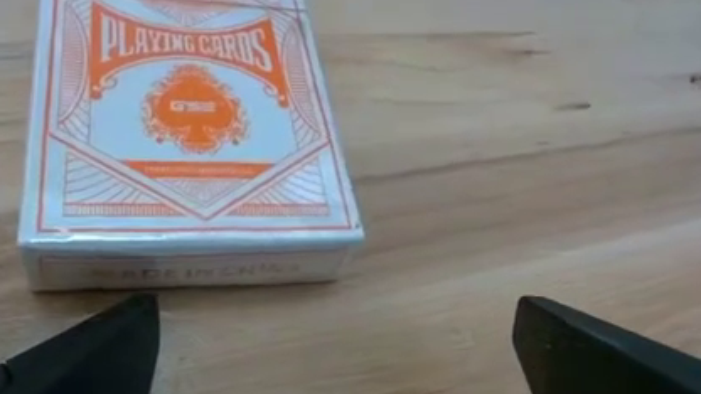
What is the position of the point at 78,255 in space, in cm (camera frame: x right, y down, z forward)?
(-4.5, 1.0, 8.6)

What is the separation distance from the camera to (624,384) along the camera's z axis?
0.264ft

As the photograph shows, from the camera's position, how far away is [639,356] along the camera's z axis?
0.265 feet

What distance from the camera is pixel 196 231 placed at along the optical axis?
93mm

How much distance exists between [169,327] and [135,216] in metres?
0.024

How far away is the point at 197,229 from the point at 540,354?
0.066m

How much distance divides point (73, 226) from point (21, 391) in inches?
1.22

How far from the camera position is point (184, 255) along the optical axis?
95 millimetres

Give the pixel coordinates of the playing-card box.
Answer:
(184, 110)

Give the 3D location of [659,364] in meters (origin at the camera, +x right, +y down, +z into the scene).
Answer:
(0.043, 0.023, 0.078)

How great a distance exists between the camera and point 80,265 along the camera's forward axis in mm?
88

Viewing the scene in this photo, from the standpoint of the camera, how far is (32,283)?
89 mm

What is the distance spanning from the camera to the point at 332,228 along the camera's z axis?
0.339ft

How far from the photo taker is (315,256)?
0.345ft
